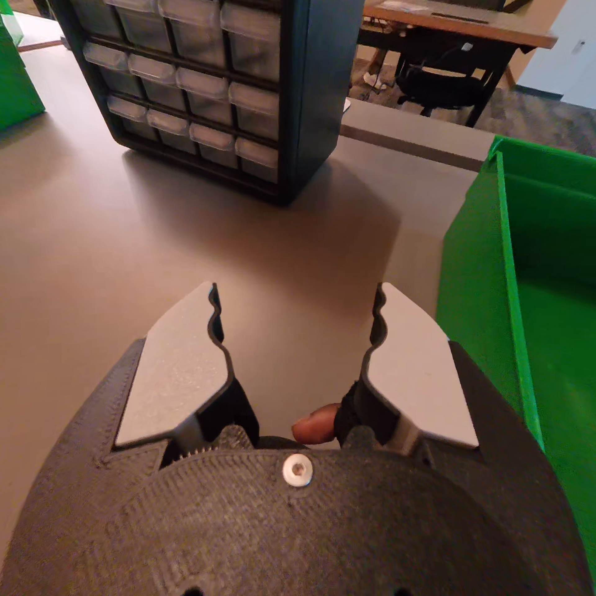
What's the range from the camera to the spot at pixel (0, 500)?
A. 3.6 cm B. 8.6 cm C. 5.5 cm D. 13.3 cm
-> D.
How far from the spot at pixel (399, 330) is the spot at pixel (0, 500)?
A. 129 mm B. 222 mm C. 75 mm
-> B.
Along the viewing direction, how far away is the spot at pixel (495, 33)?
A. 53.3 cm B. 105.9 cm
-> B.
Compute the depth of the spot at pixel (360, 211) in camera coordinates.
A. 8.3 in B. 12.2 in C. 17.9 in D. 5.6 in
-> B.
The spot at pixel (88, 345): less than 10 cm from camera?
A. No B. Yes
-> A.
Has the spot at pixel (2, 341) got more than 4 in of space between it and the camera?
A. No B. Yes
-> B.
